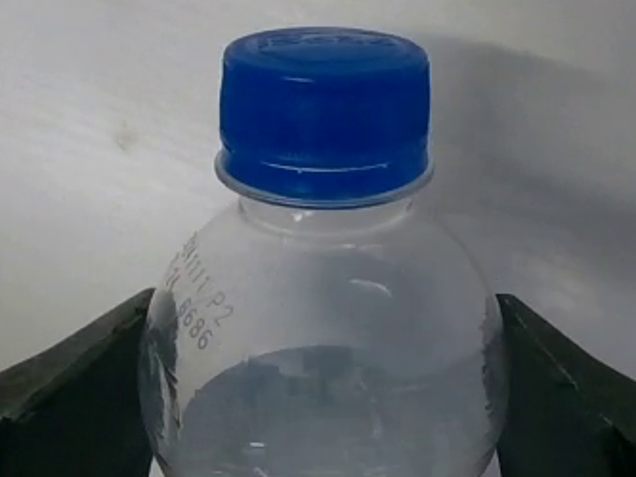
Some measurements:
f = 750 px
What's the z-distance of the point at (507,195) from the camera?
0.178 m
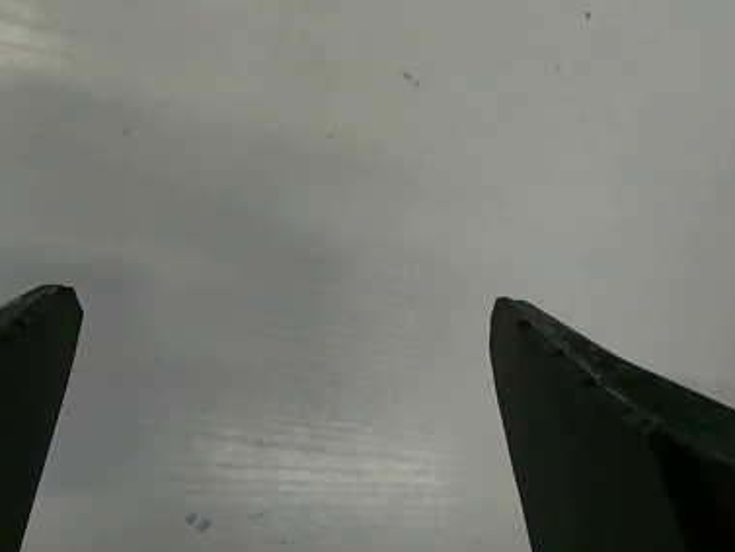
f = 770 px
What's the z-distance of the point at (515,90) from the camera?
0.269 m
